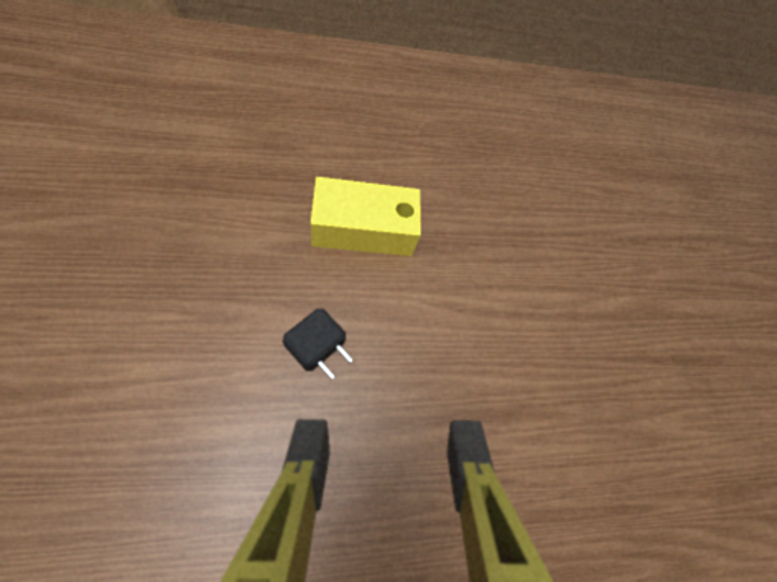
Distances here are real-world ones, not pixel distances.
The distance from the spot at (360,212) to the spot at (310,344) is 12.3 cm.
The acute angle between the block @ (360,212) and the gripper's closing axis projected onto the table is 0°.
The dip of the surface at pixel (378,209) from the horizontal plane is 0°.
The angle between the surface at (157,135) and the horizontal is 0°.
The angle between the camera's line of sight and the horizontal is 64°.
